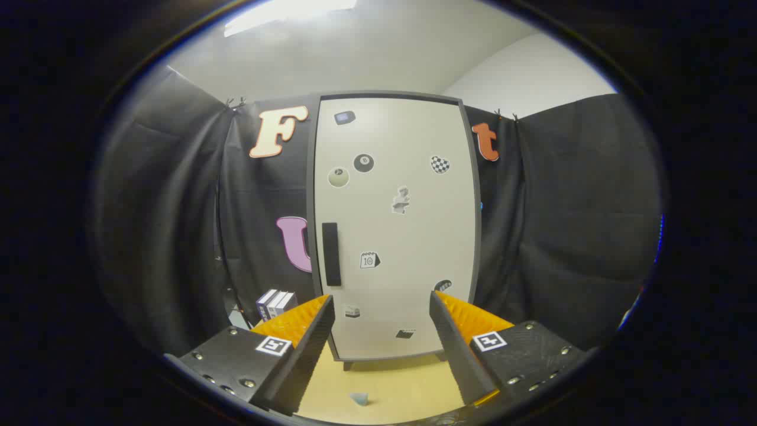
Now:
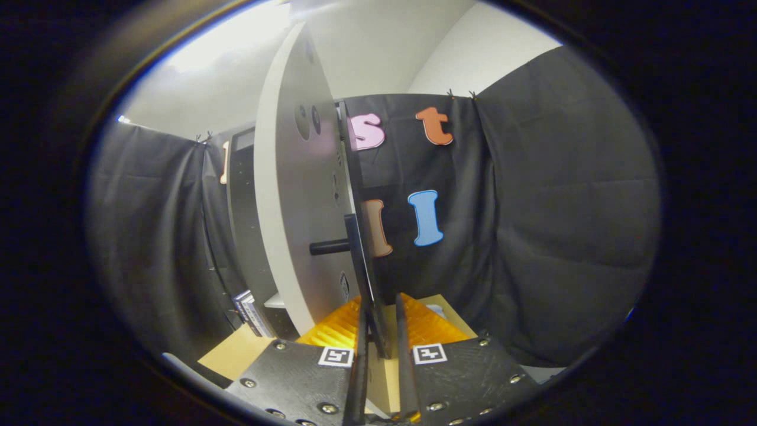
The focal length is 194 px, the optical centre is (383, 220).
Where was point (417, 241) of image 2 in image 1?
hidden
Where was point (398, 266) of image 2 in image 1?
hidden
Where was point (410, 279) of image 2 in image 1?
hidden
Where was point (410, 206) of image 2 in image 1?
hidden
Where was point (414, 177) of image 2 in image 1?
hidden
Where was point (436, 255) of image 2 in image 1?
hidden
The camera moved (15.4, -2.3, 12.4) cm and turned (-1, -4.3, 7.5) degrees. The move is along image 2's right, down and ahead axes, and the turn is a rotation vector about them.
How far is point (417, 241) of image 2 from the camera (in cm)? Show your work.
In image 1: hidden, so can't triangulate
Depth ≈ 87.3 cm
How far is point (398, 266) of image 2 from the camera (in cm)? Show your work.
In image 1: hidden, so can't triangulate
Depth ≈ 85.5 cm
